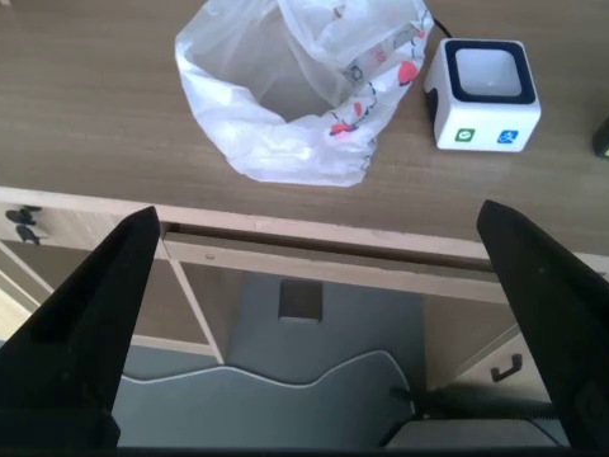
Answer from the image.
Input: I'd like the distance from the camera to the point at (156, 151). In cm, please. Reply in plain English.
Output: From where the picture was taken, the point at (156, 151) is about 44.8 centimetres away.
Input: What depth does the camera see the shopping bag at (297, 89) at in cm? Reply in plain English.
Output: The distance between the lens and the shopping bag at (297, 89) is 51.1 centimetres.
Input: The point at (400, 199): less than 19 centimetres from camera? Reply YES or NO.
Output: NO.
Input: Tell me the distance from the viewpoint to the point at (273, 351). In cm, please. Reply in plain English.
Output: The point at (273, 351) has a depth from the camera of 105.4 centimetres.
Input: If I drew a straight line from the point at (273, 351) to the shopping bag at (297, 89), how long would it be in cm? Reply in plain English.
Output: The shopping bag at (297, 89) lies at a distance from the point at (273, 351) of about 73.1 centimetres.
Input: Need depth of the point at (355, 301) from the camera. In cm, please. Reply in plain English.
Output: In camera coordinates, the point at (355, 301) has a depth of 114.4 centimetres.
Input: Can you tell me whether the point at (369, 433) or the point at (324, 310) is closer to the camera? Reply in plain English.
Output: Between the point at (369, 433) and the point at (324, 310), the one more in the foreground is the point at (369, 433).
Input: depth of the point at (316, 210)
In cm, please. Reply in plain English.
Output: In this image, the depth of the point at (316, 210) is roughly 41.8 centimetres.
